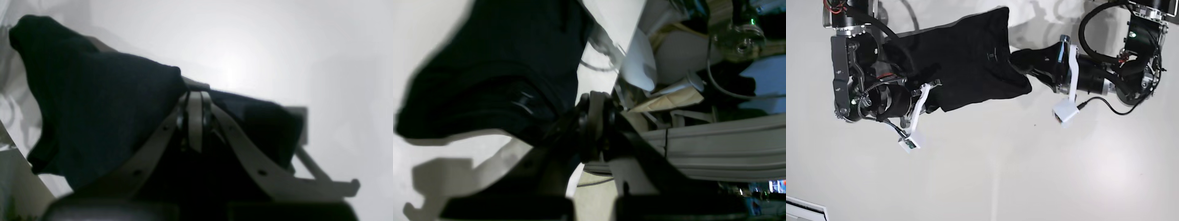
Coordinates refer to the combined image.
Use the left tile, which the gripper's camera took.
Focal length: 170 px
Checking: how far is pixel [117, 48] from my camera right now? 0.188 m.
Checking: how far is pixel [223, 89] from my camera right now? 0.160 m.
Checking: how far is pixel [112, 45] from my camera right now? 0.189 m.
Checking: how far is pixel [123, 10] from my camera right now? 0.181 m.
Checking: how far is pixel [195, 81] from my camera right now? 0.166 m.
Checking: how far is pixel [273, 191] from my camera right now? 0.049 m.
